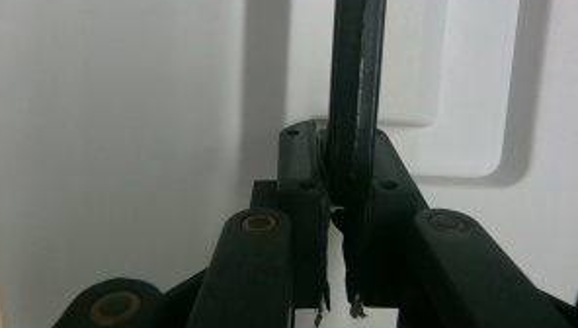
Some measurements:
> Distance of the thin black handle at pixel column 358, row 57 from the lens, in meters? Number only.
0.080
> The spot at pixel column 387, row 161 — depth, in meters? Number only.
0.092
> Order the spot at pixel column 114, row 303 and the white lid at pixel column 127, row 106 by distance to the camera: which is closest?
spot at pixel column 114, row 303
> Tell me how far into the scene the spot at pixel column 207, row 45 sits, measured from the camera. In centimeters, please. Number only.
16.5
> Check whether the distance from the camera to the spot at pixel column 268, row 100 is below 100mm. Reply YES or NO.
NO
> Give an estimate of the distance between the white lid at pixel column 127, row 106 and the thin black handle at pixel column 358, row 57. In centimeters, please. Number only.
11.9
